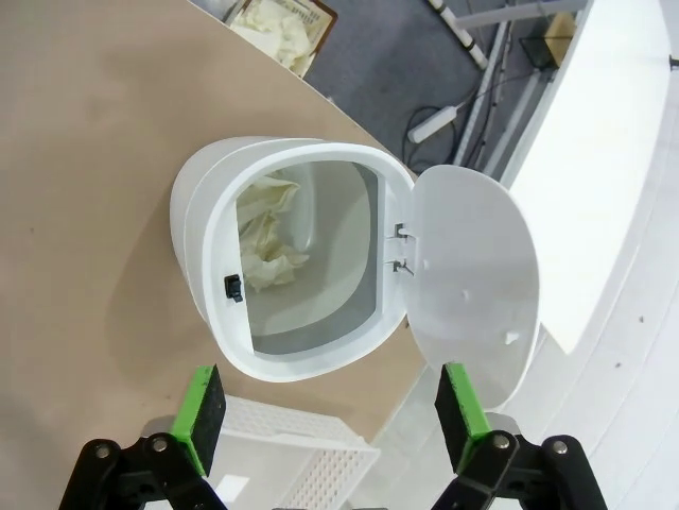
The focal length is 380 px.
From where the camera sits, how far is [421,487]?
138.2 centimetres

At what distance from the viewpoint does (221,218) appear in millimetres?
169

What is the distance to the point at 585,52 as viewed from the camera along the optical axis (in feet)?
1.65

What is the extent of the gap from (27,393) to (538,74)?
2.35 meters

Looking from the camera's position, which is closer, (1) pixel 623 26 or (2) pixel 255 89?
(2) pixel 255 89

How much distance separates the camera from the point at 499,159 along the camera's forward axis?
1.77m

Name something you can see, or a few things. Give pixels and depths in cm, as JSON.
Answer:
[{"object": "bin", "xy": [218, 266], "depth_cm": 17.6}]

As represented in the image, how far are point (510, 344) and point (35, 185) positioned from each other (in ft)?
1.02

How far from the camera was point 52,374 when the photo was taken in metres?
0.26

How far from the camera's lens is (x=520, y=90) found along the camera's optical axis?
1.74 m

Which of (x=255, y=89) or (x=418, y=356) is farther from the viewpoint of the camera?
(x=418, y=356)

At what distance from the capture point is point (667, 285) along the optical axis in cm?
99.1

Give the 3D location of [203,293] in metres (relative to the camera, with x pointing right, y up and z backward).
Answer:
(-0.064, -0.015, -0.175)

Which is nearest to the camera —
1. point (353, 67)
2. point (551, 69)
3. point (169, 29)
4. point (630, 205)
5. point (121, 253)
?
point (169, 29)

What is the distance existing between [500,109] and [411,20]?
2.250ft

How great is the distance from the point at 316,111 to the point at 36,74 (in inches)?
9.11

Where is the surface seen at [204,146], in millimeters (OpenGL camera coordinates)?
(-103, 89, -274)

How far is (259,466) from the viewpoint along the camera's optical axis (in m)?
0.41
